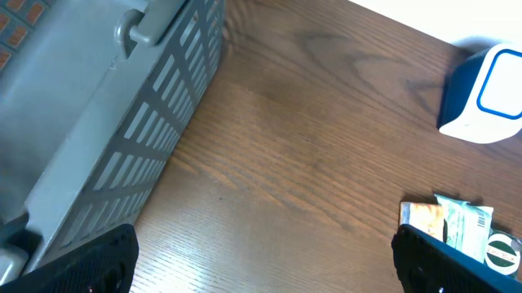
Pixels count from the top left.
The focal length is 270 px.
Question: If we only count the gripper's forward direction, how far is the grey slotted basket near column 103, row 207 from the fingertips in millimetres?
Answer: Projected onto the approach axis, the distance from the fingertips to the grey slotted basket comes to 77 mm.

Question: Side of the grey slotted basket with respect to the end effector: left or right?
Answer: With the gripper as reference, the grey slotted basket sits to the left.

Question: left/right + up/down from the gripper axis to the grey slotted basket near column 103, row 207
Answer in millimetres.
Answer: The sideways and vertical offset from the gripper's axis to the grey slotted basket near column 103, row 207 is 112 mm to the left and 48 mm down.

